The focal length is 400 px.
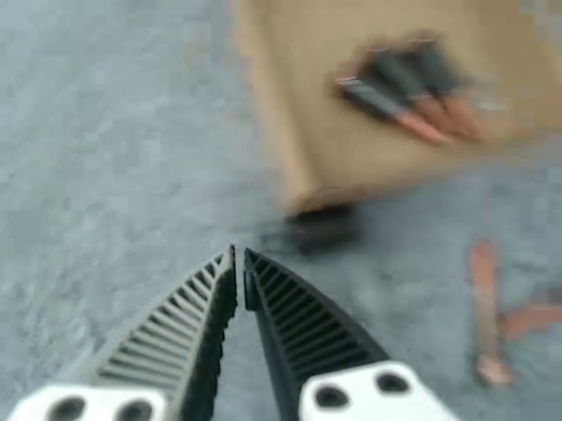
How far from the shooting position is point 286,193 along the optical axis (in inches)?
8.43

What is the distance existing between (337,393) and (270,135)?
16.7 centimetres

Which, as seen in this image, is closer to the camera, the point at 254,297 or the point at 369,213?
the point at 254,297

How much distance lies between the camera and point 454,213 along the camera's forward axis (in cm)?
21.7

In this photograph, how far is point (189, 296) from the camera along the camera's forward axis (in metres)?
0.106

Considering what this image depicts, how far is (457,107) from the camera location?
0.230 metres

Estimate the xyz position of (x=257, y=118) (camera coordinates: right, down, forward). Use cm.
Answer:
(-1.3, -5.4, 22.3)

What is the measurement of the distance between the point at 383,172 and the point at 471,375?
0.115 m

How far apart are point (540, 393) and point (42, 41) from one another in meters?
0.333

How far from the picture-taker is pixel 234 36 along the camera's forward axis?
0.777 feet

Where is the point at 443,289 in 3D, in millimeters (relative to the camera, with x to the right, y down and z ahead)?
(85, 39, 208)

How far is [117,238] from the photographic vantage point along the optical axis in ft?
0.667

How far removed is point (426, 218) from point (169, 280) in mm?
138

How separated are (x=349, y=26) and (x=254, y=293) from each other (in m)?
0.202

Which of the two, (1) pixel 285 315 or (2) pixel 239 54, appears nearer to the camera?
(1) pixel 285 315

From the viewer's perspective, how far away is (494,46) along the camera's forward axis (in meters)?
0.246

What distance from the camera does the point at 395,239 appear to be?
21.2 cm

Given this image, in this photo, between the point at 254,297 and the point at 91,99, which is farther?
the point at 91,99

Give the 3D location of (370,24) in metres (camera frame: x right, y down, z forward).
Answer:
(0.057, -0.120, 0.251)

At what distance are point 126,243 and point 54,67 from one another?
11.4 cm

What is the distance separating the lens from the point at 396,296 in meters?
0.206
